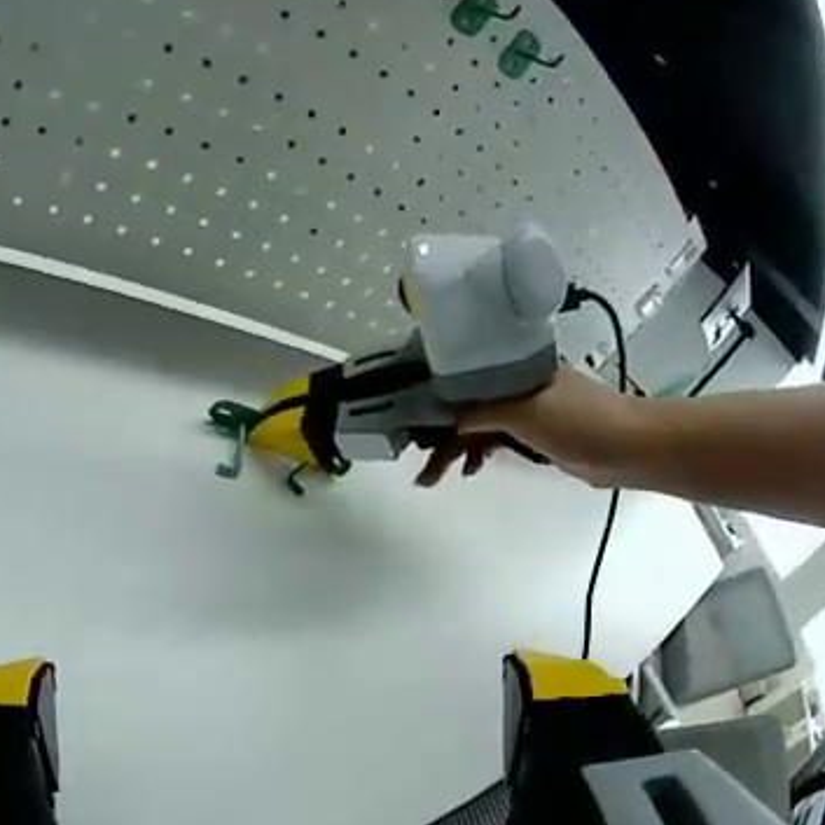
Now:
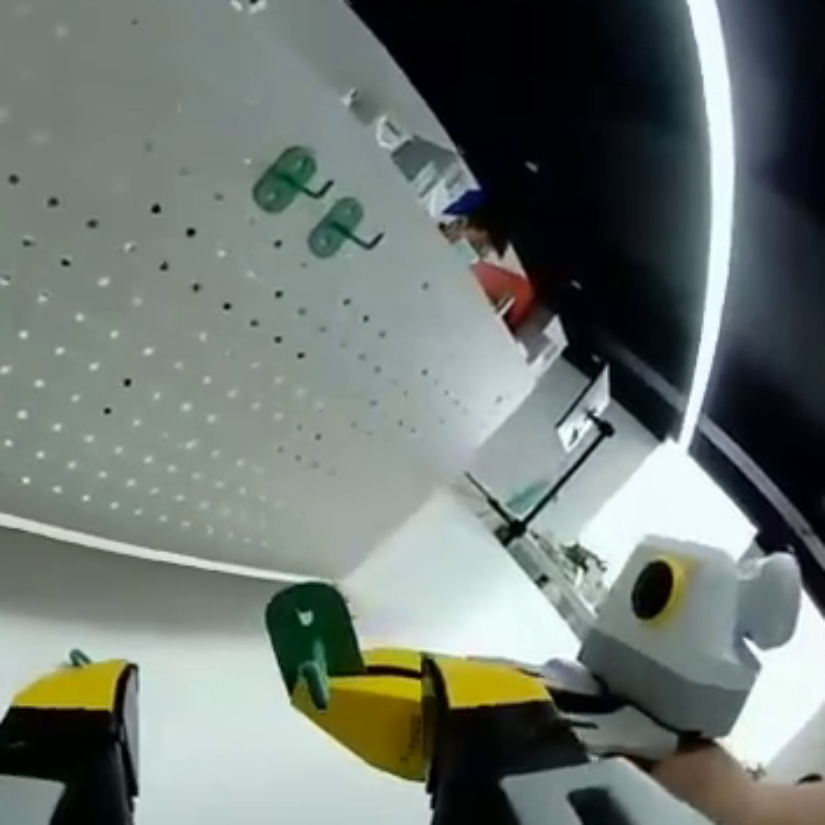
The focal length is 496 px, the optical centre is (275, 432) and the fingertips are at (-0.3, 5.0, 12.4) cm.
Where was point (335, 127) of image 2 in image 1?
out of view
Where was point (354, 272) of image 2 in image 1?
[535, 93]
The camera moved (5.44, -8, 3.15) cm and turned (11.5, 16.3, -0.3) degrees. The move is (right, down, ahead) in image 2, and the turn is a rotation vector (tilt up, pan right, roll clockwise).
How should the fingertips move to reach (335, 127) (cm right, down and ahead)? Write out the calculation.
Match in image 1: out of view, so can't triangulate
Estimated depth ≈ 25.4 cm
Right of the camera ≈ 3.6 cm
Down from the camera ≈ -18.2 cm
From the fingertips = (right, down, depth) − fingertips = (3.6, -18.2, 25.4) − (-0.3, 5.0, 12.4) = (3.9, -23.2, 13.0) cm
Between the fingers? no
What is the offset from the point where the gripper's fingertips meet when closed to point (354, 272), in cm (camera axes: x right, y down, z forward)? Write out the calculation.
Match in image 1: (535, 93)
Lens distortion: too large to triangulate
Estimated depth ≈ 33.1 cm
Right of the camera ≈ 5.5 cm
Down from the camera ≈ -11.2 cm
From the fingertips = (right, down, depth) − fingertips = (5.5, -11.2, 33.1) − (-0.3, 5.0, 12.4) = (5.8, -16.2, 20.7) cm
Between the fingers? no
